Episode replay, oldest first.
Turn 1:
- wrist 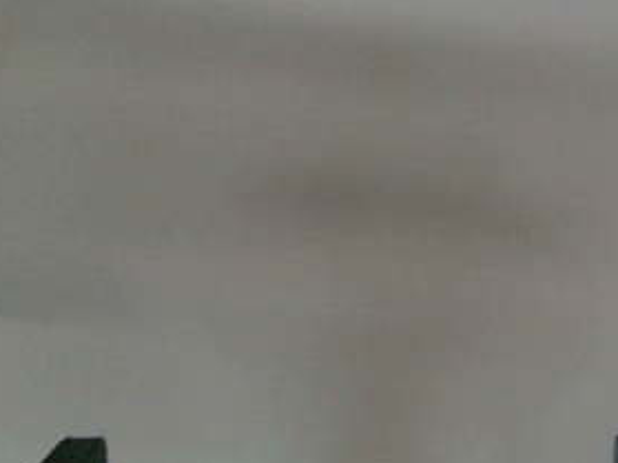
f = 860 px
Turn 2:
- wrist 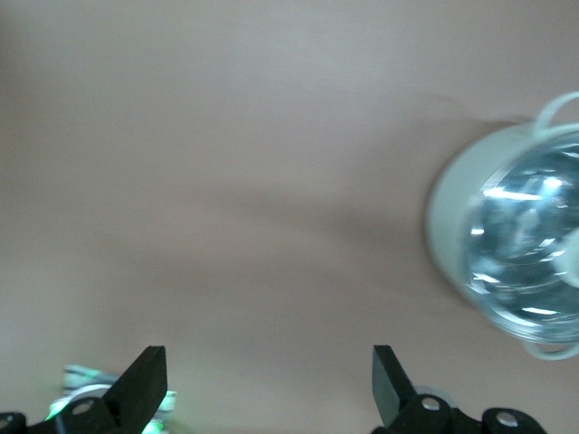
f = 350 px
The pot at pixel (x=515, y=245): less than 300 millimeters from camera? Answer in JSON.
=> {"result": false}
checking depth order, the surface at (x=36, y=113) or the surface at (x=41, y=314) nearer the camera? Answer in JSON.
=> {"result": "surface at (x=36, y=113)"}
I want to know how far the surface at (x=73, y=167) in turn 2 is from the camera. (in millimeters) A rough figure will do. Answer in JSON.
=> {"result_mm": 518}
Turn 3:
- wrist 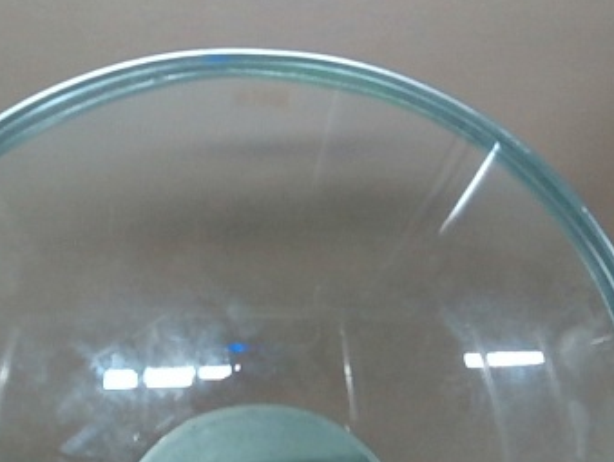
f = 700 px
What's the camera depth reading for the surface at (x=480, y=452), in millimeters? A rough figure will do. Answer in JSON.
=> {"result_mm": 343}
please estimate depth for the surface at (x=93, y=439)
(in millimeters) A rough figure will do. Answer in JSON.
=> {"result_mm": 215}
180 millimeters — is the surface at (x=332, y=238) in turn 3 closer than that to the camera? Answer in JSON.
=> {"result": false}
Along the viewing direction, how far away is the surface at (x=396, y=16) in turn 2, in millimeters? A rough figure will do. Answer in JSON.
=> {"result_mm": 435}
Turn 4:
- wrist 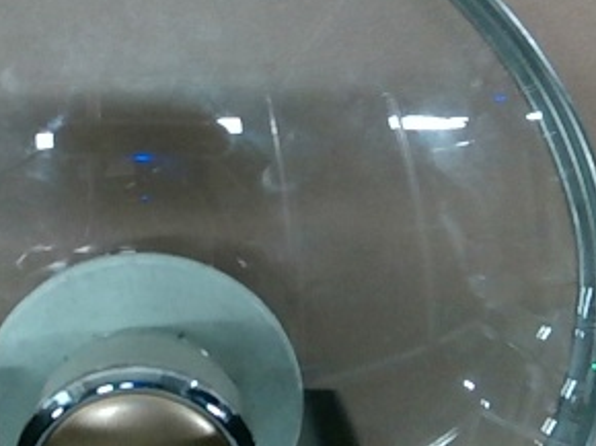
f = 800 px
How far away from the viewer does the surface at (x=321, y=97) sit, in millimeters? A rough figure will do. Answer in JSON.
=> {"result_mm": 190}
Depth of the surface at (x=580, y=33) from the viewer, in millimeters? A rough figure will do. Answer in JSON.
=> {"result_mm": 196}
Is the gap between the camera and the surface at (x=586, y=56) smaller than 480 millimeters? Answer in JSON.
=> {"result": true}
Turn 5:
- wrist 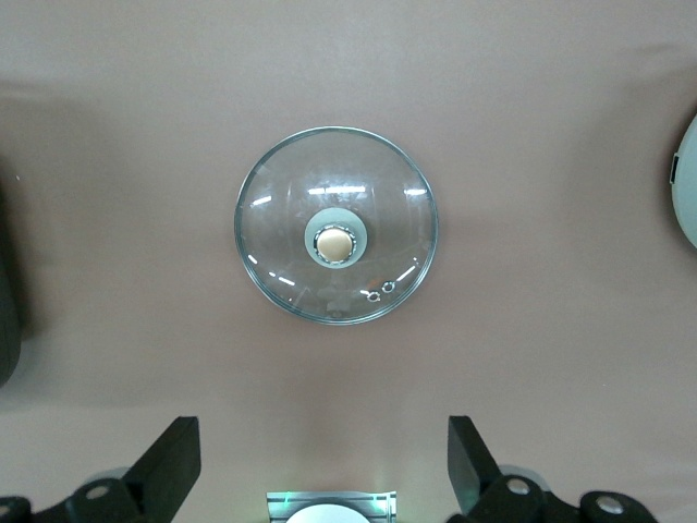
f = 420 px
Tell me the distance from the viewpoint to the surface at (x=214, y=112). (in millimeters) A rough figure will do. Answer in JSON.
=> {"result_mm": 460}
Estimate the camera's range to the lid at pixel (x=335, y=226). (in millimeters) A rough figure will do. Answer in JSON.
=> {"result_mm": 478}
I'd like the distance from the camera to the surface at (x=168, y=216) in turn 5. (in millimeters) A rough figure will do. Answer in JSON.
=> {"result_mm": 496}
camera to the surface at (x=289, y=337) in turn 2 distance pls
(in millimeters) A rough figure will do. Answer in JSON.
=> {"result_mm": 578}
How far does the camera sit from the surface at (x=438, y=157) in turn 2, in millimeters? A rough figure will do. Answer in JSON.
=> {"result_mm": 481}
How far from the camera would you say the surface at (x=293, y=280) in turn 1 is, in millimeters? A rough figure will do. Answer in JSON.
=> {"result_mm": 599}
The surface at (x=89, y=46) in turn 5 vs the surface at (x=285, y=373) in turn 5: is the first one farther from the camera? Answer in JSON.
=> {"result": false}
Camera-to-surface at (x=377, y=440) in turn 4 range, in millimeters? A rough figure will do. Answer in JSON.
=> {"result_mm": 220}
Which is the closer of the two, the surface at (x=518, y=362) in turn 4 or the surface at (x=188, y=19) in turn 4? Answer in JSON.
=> {"result": "surface at (x=188, y=19) in turn 4"}
